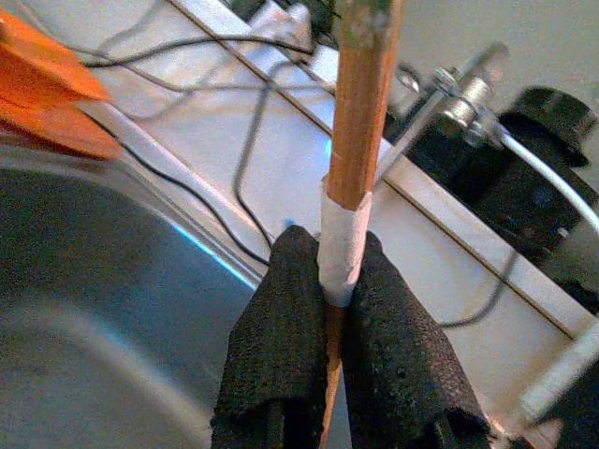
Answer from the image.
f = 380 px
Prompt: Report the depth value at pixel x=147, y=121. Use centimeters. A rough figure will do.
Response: 51 centimeters

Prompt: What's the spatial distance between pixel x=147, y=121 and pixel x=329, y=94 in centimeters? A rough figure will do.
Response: 25 centimeters

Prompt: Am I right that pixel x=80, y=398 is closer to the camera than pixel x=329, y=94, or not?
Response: yes

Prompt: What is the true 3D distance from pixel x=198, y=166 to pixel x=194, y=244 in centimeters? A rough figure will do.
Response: 14 centimeters

